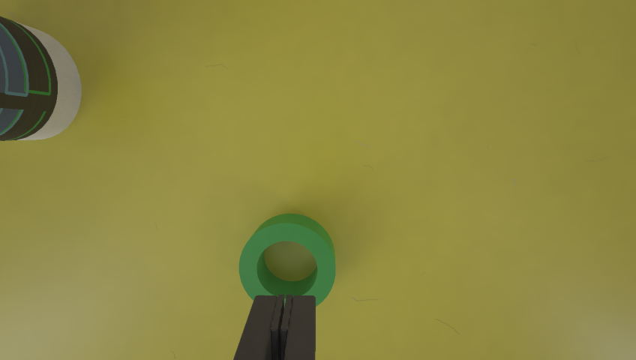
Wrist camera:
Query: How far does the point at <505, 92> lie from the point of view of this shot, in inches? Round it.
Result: That's 6 inches.
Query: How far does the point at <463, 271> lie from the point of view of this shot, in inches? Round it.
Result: That's 7 inches.
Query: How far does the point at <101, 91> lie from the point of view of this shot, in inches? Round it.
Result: That's 7 inches.
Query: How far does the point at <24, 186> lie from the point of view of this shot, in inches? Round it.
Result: That's 7 inches.
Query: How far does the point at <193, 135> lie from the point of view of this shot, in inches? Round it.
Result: That's 7 inches.
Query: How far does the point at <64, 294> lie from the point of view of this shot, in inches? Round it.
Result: That's 7 inches.
